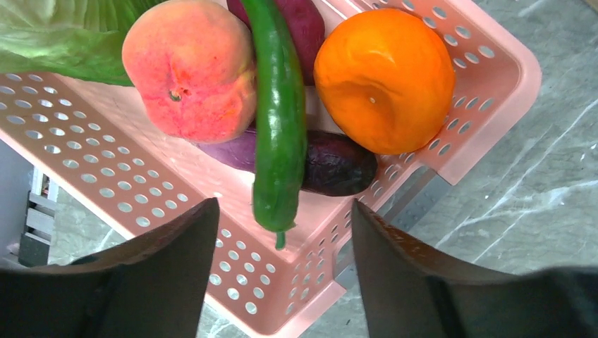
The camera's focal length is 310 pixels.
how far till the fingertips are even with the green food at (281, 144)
0.035 meters.
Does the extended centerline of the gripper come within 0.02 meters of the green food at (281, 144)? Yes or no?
Yes.
